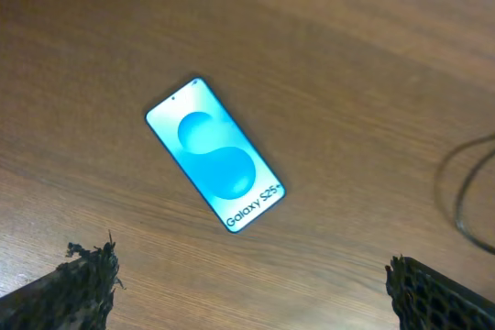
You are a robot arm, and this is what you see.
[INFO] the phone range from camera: 31.6 centimeters
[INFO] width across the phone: 7.4 centimeters
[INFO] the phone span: 15.7 centimeters
